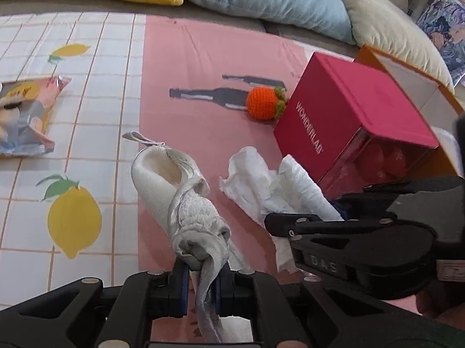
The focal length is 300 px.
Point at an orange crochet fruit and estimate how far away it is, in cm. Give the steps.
Pixel: (264, 102)
Endpoints: (266, 85), (266, 121)
Size in pixels = 121 - 85 = 36 px
Physical size ≈ 4.5 cm
Depth = focal length * physical size / size in pixels = 300 * 4.5 / 36 = 37.5 cm
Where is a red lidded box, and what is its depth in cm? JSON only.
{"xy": [353, 120], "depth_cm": 22.5}
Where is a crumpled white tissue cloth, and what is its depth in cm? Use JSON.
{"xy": [260, 181], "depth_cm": 25.4}
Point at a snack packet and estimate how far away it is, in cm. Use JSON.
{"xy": [20, 116], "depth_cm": 23.8}
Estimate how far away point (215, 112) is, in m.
0.365
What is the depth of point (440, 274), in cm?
10.9
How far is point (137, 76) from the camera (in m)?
0.377
